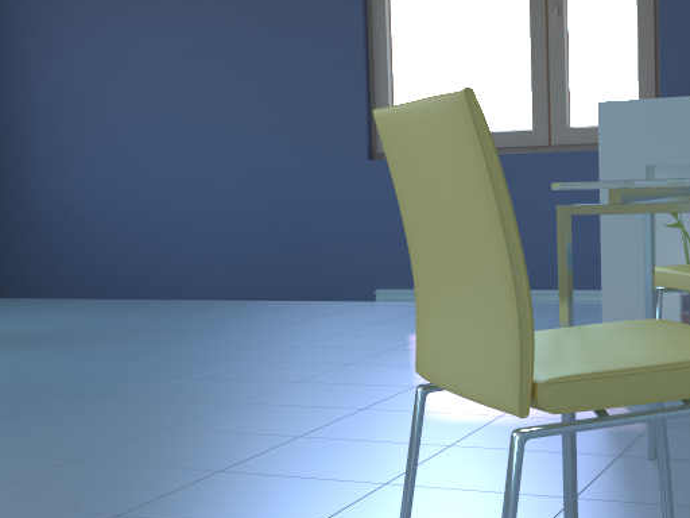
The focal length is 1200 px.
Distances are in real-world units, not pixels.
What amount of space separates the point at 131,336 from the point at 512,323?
12.6ft

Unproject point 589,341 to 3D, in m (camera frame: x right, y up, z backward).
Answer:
(0.33, -0.11, -1.60)

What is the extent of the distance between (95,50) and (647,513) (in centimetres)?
525

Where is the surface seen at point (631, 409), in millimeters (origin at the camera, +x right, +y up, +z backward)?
(732, -384, -3016)

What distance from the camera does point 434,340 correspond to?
1542 millimetres

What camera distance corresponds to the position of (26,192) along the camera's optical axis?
699 centimetres

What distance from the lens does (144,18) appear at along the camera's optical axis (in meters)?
6.54

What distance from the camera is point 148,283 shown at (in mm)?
6662

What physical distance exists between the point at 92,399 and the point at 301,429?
33.0 inches

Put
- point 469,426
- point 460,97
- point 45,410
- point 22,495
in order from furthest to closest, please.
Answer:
point 45,410 → point 469,426 → point 22,495 → point 460,97

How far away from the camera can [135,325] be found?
17.7ft

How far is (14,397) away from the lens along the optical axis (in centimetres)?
362

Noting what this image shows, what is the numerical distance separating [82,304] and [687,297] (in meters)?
4.10

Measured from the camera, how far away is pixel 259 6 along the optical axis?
622 centimetres

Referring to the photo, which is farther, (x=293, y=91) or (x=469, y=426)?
(x=293, y=91)

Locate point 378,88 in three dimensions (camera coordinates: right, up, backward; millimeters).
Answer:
(167, 853, -6003)

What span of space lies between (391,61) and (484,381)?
15.6 feet

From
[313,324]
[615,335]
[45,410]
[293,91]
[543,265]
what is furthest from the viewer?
[293,91]

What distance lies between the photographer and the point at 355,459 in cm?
261

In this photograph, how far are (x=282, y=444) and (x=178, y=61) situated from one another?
403 centimetres

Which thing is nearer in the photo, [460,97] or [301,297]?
[460,97]

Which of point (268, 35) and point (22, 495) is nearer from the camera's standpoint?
point (22, 495)

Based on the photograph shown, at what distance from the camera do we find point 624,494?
2216 mm
